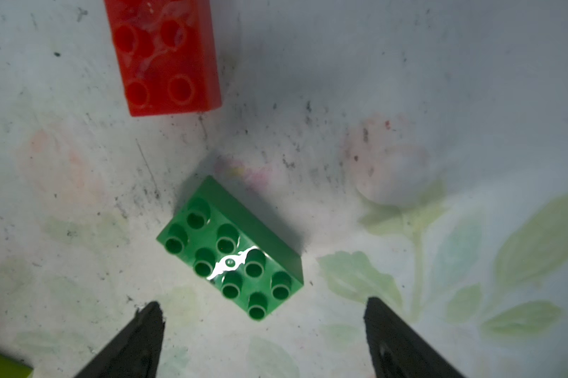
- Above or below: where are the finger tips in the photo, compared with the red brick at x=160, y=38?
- The finger tips appear below the red brick at x=160, y=38 in the photo.
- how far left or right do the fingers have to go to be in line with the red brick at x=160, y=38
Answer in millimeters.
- That's 33 mm left.
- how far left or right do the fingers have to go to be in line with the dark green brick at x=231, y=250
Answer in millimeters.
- That's 12 mm left.
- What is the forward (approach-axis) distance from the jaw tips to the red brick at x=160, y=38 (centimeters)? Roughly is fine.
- 3 cm forward.
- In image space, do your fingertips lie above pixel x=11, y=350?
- Yes.
